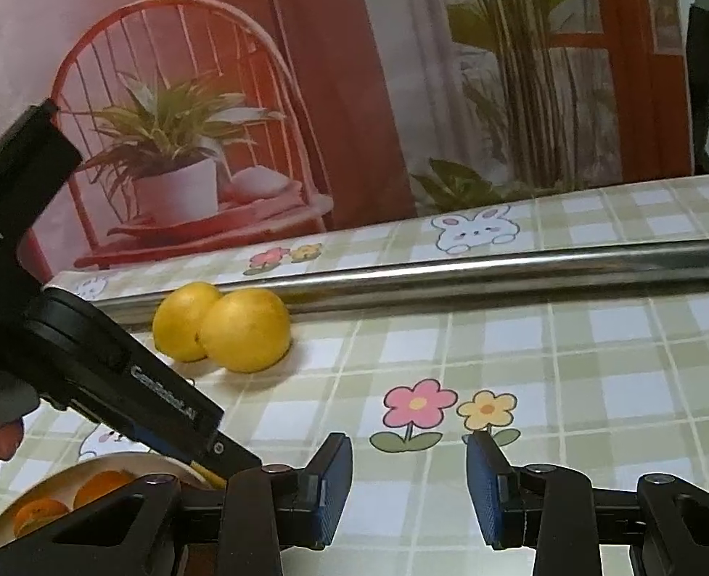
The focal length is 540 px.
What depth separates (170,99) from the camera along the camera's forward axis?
693mm

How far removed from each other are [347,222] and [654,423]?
577mm

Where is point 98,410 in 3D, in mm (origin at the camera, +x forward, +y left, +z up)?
(197, 104, -47)

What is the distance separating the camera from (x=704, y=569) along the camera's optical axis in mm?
52

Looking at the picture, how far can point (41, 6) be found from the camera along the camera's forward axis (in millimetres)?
630

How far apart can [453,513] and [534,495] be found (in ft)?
0.457

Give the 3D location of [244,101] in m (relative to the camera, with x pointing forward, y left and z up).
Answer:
(0.684, 0.150, 0.248)

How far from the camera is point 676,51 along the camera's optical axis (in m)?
0.545

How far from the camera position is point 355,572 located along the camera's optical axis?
8.29 inches

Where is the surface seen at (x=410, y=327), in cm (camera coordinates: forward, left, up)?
(35.7, -3.7, -2.6)

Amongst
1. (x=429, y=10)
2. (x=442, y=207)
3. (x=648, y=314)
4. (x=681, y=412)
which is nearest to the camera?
(x=681, y=412)

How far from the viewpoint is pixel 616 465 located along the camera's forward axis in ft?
0.703

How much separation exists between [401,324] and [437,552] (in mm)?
176

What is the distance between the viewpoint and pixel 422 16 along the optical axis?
1.948 ft

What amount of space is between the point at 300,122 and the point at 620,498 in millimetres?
673

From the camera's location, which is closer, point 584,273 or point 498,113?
point 584,273

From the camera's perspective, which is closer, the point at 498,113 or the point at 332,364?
the point at 332,364

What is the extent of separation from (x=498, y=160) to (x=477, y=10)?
0.648 feet

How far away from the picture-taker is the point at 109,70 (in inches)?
26.64

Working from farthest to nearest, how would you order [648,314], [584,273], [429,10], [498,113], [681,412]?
[498,113] > [429,10] > [584,273] > [648,314] > [681,412]

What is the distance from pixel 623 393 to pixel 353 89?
529 millimetres

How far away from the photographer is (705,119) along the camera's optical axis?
2.516 feet

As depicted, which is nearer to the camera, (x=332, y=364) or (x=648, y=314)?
(x=648, y=314)
